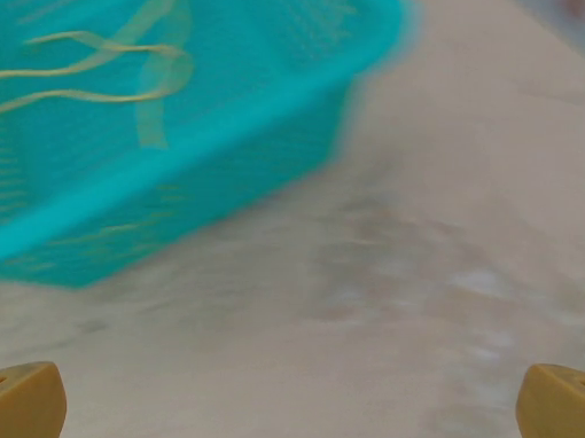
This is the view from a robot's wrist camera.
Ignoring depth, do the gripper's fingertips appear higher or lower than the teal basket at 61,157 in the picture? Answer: Lower
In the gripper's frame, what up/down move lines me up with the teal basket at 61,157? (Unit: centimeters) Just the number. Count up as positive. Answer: -3.4
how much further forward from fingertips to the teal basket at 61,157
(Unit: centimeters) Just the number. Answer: 24.9
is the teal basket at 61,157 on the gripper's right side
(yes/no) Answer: No
